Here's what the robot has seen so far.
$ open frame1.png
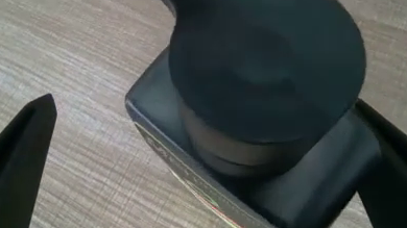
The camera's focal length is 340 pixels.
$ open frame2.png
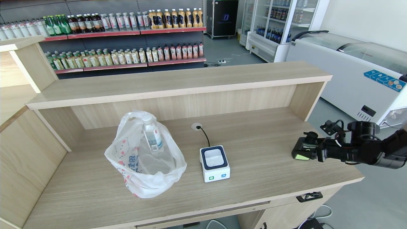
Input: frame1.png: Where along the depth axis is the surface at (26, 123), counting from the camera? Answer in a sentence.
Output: From where the picture was taken, the surface at (26, 123) is about 9.6 centimetres away.
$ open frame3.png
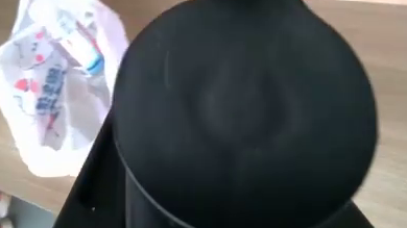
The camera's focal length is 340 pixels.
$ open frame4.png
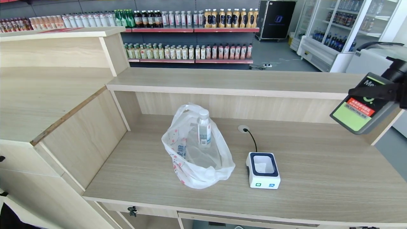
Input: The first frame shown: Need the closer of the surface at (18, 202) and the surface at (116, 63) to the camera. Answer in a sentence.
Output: Of the surface at (116, 63) and the surface at (18, 202), the one nearer the lens is the surface at (18, 202).
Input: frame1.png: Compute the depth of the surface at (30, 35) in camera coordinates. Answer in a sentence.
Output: The estimated depth of the surface at (30, 35) from the camera is 23.4 centimetres.
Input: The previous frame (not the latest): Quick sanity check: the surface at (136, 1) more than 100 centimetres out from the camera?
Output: no
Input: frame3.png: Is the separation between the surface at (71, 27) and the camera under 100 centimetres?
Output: yes
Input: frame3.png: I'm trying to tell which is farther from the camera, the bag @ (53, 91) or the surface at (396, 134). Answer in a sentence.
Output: Comparing the bag @ (53, 91) with the surface at (396, 134), the object at greater depth is the bag @ (53, 91).
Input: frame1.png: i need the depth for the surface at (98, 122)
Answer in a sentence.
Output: The camera is separated from the surface at (98, 122) by 21.4 centimetres.
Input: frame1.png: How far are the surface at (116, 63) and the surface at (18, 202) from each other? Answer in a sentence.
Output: The Euclidean distance from the surface at (116, 63) to the surface at (18, 202) measures 15.8 centimetres.
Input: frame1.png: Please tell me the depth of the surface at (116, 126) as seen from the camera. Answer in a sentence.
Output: Measured from the camera, the surface at (116, 126) is 21.3 centimetres away.
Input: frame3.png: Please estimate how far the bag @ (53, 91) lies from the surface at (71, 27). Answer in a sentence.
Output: The segment joining the bag @ (53, 91) and the surface at (71, 27) has a length of 18.9 centimetres.
